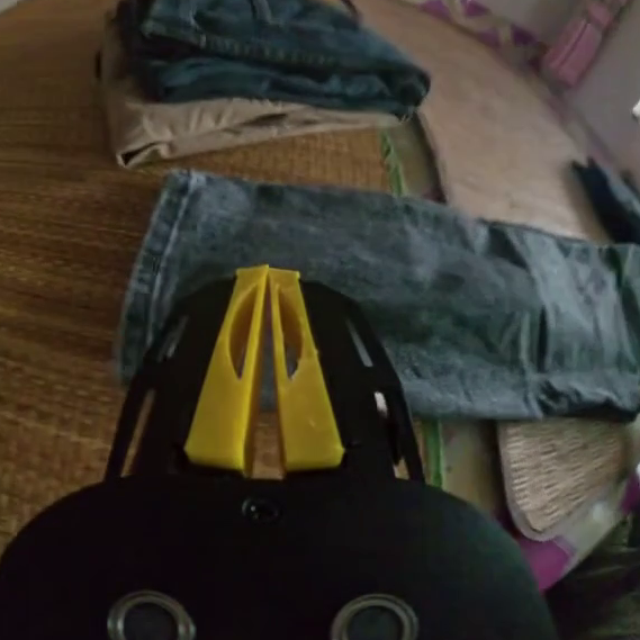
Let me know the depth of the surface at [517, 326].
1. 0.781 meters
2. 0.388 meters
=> 2. 0.388 meters
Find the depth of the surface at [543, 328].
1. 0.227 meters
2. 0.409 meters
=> 2. 0.409 meters
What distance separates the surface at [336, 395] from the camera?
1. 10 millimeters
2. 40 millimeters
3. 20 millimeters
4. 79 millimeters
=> 4. 79 millimeters
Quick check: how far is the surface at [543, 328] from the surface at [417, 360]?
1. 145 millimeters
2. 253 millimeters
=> 2. 253 millimeters
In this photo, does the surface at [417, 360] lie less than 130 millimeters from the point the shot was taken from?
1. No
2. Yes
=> 1. No
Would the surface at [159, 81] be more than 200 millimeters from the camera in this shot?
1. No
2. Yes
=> 2. Yes
